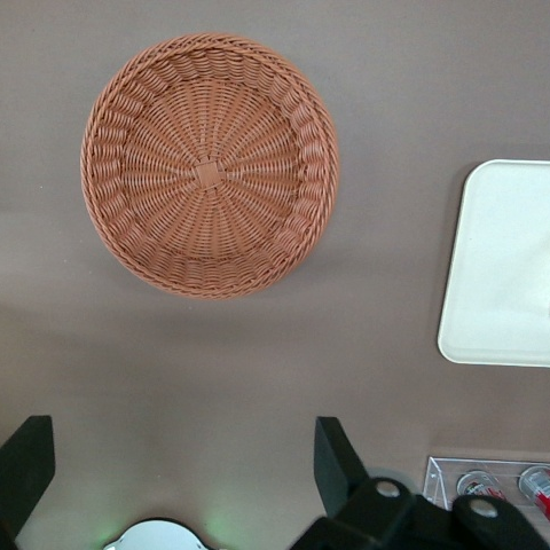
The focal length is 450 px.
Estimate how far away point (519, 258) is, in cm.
56.4
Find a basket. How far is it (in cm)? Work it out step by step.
Pixel: (211, 165)
Endpoints: (210, 33), (210, 298)
Apparent size = 298 - 33 = 265 px
Real size ≈ 29.1 cm
Distance = focal length · real size / apparent size = 450 · 29.1 / 265 = 49.4 cm
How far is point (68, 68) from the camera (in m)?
0.531
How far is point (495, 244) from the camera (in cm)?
56.0
